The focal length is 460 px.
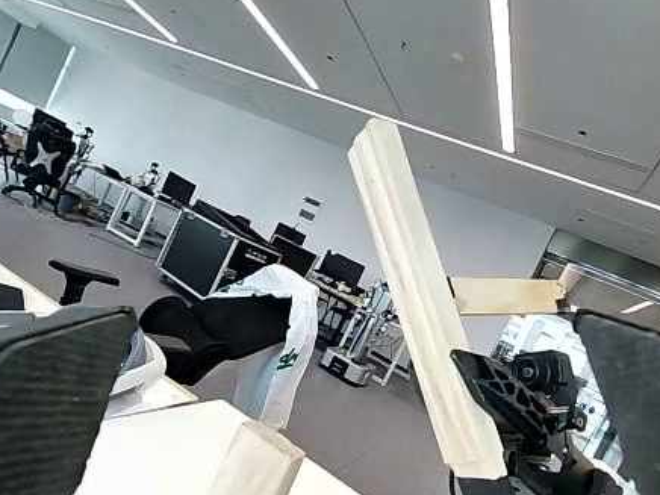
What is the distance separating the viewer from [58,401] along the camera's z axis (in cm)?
6.4

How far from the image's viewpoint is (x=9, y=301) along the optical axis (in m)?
0.836

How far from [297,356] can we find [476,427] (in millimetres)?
1496

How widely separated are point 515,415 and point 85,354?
30.1cm

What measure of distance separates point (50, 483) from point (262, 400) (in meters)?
1.728

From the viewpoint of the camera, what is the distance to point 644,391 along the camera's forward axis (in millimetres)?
63

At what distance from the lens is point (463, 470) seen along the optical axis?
0.301 m

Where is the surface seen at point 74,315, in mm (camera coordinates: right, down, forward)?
(-39, 11, 72)

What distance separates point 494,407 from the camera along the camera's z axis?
0.995 ft

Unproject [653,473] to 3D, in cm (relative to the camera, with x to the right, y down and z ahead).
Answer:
(4.5, 3.1, 6.0)

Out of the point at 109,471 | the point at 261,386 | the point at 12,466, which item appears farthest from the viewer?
the point at 261,386

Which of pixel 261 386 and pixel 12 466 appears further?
pixel 261 386

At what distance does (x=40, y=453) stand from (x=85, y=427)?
0.011 meters

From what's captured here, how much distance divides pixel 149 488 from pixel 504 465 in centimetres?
41.4

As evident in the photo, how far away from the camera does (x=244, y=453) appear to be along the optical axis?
0.737 feet

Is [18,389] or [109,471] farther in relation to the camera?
[109,471]

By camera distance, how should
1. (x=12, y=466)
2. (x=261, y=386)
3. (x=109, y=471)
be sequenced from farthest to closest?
(x=261, y=386), (x=109, y=471), (x=12, y=466)

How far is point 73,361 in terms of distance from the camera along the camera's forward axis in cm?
6.8

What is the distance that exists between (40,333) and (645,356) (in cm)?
8.4

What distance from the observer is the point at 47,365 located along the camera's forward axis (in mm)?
62

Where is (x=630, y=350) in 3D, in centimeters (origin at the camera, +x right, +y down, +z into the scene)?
(4.6, 1.6, 6.7)

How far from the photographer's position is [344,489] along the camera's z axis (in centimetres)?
69.8
